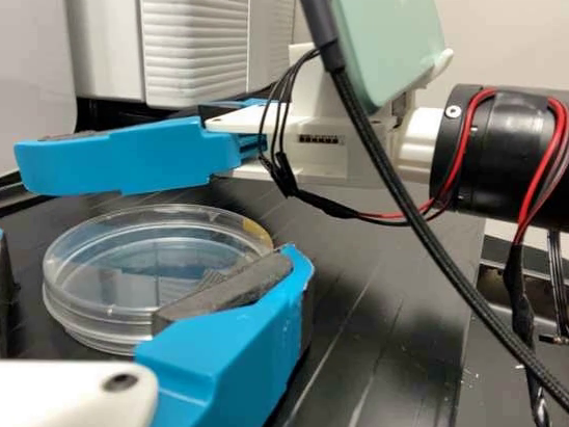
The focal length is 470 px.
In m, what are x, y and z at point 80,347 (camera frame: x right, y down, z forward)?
(-0.073, 0.048, 0.166)

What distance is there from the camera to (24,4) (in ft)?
0.974

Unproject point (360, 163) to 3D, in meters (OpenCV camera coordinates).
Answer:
(0.034, -0.022, 0.206)

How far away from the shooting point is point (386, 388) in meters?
0.154

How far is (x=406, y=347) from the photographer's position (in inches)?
6.89

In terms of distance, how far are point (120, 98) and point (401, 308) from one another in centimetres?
30.6

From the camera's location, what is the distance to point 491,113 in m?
0.180

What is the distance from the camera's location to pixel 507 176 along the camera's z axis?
177mm

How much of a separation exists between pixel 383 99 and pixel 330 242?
125mm

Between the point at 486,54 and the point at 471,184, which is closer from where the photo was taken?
the point at 471,184

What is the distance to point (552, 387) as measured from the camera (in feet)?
0.388

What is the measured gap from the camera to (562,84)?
597 mm

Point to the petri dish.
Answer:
(134, 263)

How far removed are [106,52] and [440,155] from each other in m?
0.299

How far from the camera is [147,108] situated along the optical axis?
415mm

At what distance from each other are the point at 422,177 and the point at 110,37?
0.285 metres

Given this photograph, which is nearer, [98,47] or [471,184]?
[471,184]

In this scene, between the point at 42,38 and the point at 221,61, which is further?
the point at 221,61
